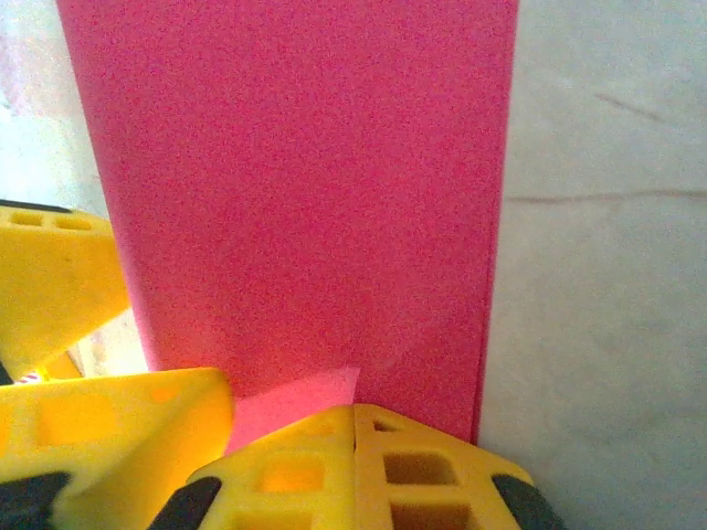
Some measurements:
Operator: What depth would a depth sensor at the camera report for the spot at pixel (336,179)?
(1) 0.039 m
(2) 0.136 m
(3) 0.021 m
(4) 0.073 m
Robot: (4)
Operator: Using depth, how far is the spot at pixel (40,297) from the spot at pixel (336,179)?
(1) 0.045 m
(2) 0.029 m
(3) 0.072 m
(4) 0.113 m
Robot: (4)
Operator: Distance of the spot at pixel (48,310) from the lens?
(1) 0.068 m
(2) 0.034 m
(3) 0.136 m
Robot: (3)
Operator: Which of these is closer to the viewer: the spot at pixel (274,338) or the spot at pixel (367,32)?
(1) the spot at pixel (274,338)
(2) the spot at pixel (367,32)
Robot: (2)
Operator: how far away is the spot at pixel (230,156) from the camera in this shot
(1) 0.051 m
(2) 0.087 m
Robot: (2)
